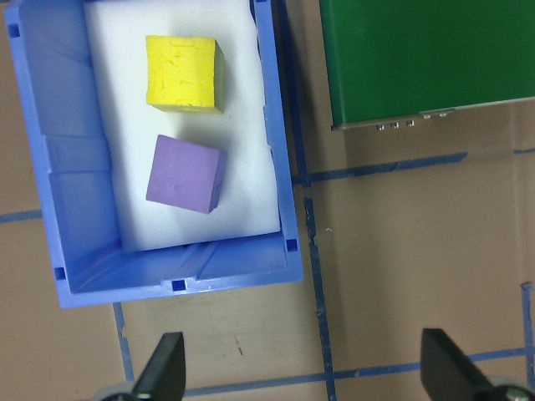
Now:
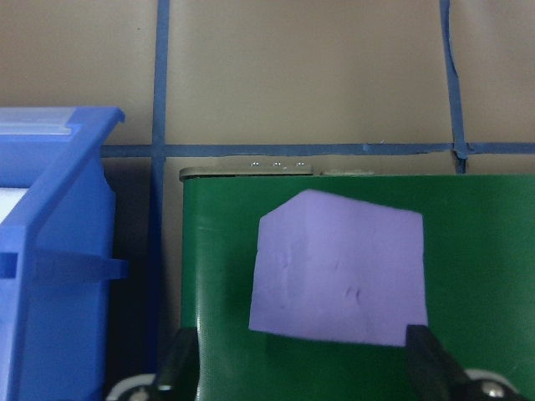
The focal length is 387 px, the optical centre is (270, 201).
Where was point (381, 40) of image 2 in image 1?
out of view
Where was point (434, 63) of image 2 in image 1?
out of view
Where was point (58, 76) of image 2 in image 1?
out of view
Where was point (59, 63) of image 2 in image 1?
out of view
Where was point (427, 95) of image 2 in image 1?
out of view
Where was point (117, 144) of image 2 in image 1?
out of view
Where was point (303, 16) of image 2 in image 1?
out of view
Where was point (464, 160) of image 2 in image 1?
out of view
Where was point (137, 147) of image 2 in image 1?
out of view
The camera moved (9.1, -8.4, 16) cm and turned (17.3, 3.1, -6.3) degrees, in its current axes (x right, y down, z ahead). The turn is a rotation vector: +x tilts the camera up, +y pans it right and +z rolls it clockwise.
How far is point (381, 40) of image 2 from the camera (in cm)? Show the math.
Match in image 1: out of view, so can't triangulate
Depth by eye ~ 32.7 cm
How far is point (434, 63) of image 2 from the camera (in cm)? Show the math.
Match in image 1: out of view, so can't triangulate
Depth by eye ~ 32.4 cm
